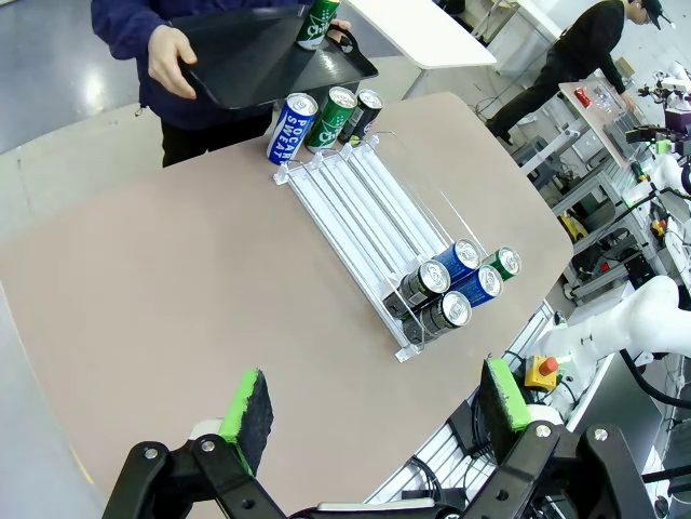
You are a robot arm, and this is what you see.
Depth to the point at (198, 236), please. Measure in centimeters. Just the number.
56.0
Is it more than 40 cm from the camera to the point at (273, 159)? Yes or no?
Yes.
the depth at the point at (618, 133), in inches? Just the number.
65.6
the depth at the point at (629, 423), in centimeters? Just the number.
90.2
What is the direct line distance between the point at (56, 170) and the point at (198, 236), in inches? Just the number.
52.7
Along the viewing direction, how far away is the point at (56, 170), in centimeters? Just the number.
133.5
